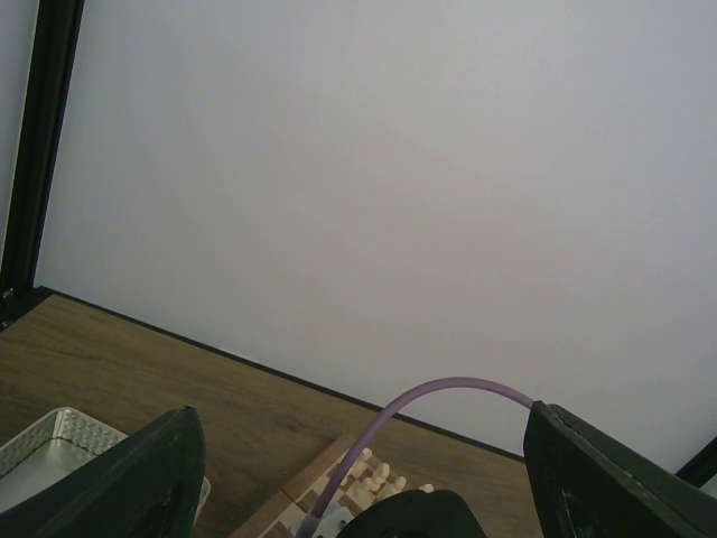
The range from the camera to point x=659, y=107 is 56 cm.
The range from the camera to point x=412, y=513 is 21 cm.
The range from the camera to point x=482, y=244 is 63 cm.
The range from the camera to point x=183, y=223 is 61 cm.
The range from the camera to point x=379, y=369 is 72 cm.
The range from the camera to point x=594, y=269 is 66 cm.
The camera is separated from point x=415, y=324 by 69 cm.
